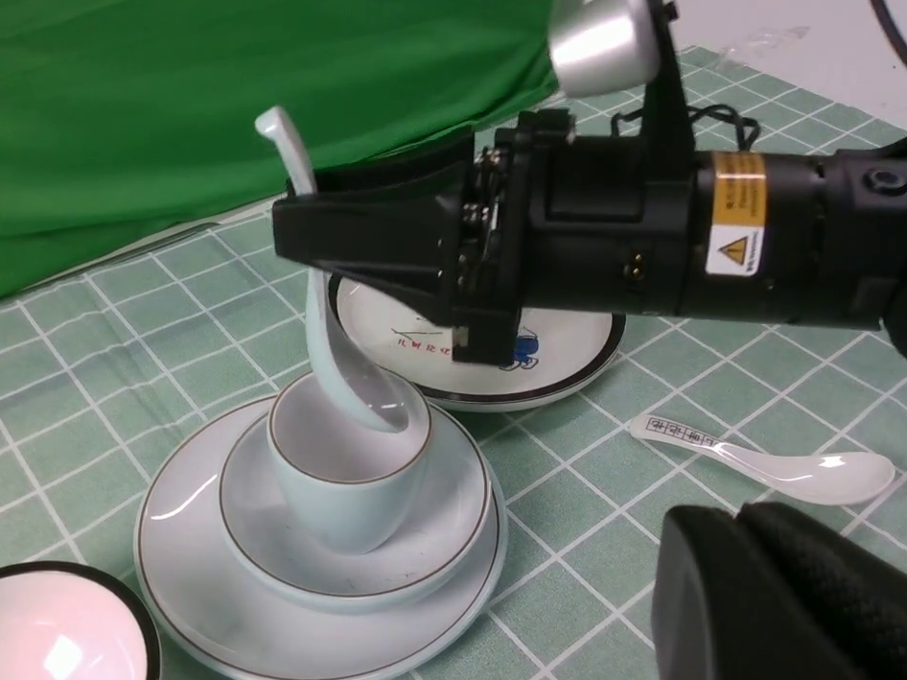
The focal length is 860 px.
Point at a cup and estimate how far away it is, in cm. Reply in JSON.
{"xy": [348, 467], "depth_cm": 39.1}
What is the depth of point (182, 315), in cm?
57.1
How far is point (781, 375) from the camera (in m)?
0.537
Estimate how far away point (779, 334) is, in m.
0.567
